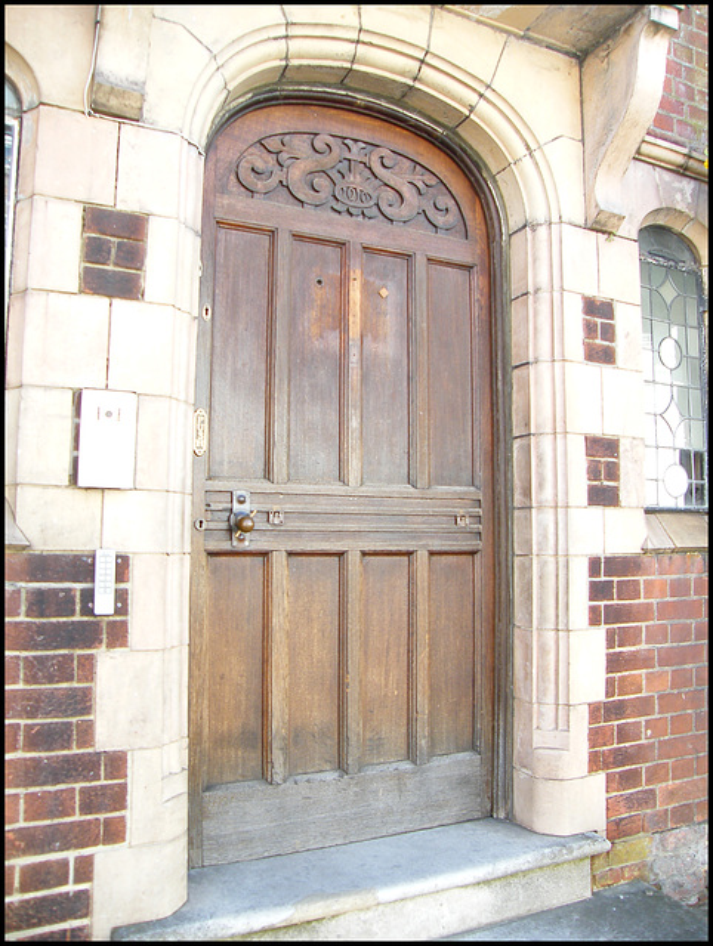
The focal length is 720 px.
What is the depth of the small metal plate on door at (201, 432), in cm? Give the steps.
Endpoints: (200, 407), (200, 457)
Real size ≈ 19.2 cm
Size in the image = 457 − 407 = 50 px
Distance from the camera = focal length × real size ÷ size in the image = 720 × 19.2 ÷ 50 = 276.5 cm
